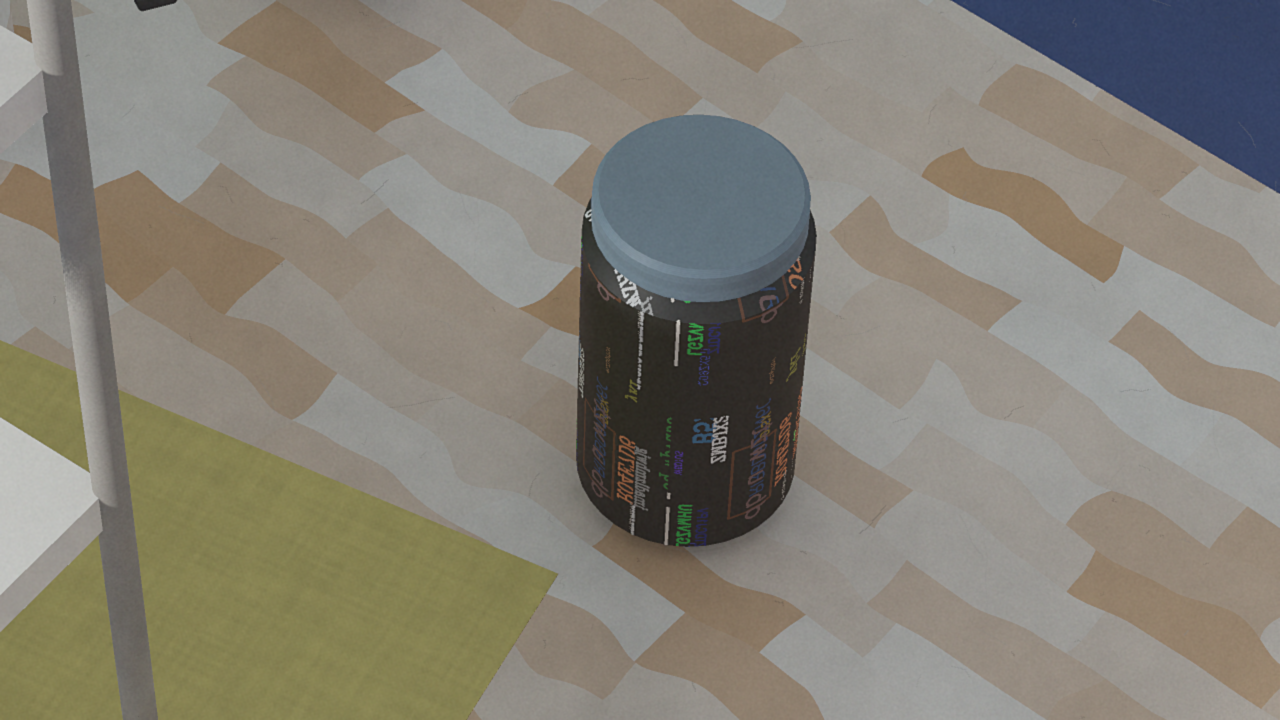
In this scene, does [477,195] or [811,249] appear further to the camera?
[477,195]

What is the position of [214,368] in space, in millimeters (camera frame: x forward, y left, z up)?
(1339, 146, -3)

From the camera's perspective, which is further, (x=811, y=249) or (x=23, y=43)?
(x=811, y=249)

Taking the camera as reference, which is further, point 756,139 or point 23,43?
point 756,139

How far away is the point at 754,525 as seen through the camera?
4.243 ft

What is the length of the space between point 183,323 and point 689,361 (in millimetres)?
221

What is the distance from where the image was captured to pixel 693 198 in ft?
3.956

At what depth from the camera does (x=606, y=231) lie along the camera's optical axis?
1.198m

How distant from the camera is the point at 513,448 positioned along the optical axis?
132.1cm

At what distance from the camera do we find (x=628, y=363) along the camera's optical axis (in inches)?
48.27

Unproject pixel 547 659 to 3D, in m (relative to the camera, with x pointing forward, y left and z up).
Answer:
(1.267, 0.030, -0.097)

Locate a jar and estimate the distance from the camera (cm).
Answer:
(693,329), 120.2 cm

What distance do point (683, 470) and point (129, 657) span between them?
21.2 cm

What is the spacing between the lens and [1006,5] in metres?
2.438

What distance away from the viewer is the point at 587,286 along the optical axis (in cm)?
122.4

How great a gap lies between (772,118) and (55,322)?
0.270 m

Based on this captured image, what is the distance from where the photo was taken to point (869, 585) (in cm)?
128.9

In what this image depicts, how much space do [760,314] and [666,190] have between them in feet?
0.158
